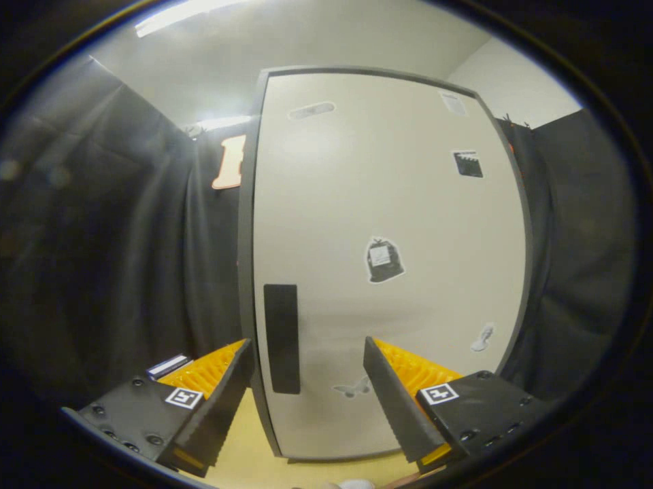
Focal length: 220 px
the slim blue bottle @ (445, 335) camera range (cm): no slim blue bottle in view
the tall white shoe cabinet door @ (388, 224) range from camera (cm): 21
distance from camera to the point at (237, 136) (cm): 83
